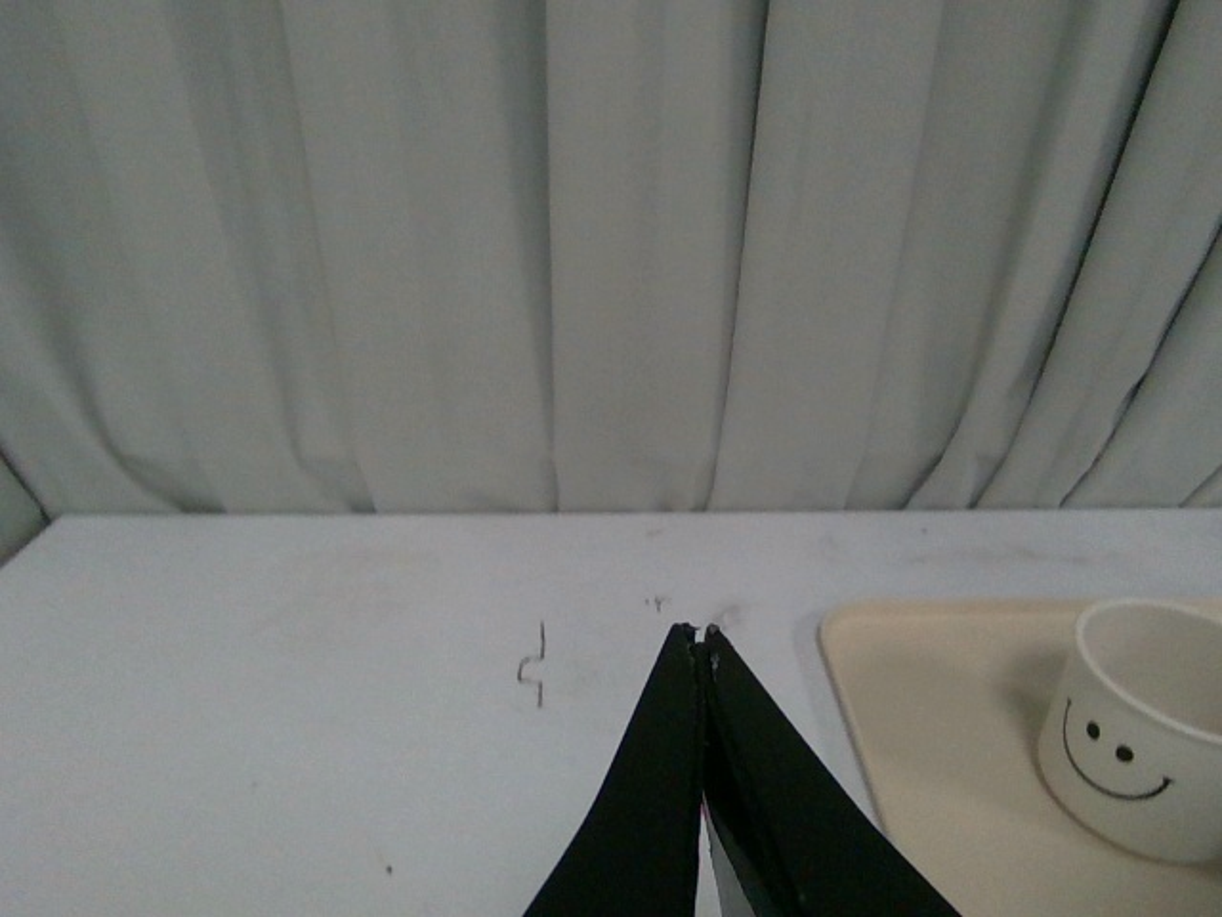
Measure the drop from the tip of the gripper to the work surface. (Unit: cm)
26.3 cm
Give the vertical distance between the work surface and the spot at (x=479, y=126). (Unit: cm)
28.9 cm
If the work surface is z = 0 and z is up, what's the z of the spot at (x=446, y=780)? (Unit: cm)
0.0 cm
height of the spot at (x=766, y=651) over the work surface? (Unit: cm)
0.0 cm
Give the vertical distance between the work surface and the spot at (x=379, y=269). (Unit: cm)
20.8 cm
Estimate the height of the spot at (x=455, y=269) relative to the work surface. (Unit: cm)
20.7 cm
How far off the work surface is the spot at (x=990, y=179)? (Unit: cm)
25.8 cm
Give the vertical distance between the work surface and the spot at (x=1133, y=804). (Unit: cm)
3.8 cm
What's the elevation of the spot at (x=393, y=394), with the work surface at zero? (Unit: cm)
12.0 cm
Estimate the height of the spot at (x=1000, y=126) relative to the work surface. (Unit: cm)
28.7 cm
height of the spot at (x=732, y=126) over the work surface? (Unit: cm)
28.8 cm
